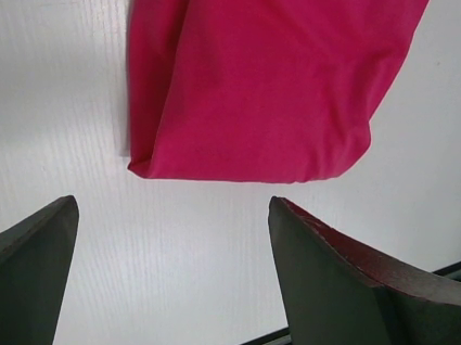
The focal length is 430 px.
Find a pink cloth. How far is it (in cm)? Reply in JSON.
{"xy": [280, 2], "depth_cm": 23.6}
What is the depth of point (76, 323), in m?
0.339
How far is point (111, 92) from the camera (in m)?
0.275
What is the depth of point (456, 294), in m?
0.067
